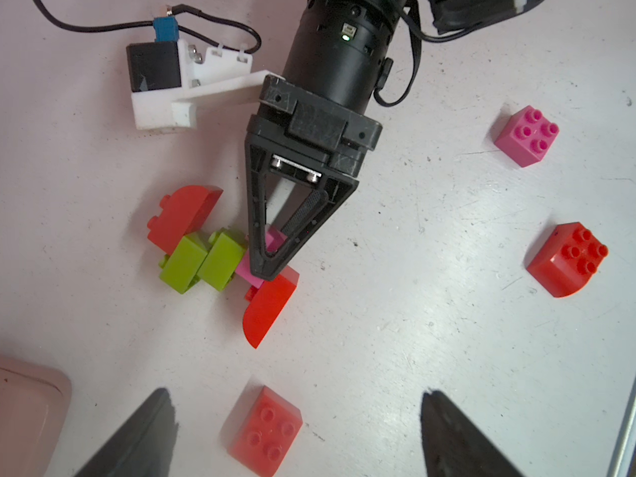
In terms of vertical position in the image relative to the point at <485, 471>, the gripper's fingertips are further up.
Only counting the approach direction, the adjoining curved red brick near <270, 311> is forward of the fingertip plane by 0.12 m.
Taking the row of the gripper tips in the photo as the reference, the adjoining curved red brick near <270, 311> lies above it.
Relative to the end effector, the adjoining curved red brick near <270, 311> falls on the left.
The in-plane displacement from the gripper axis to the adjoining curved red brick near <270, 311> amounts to 0.02 m left and 0.07 m down.
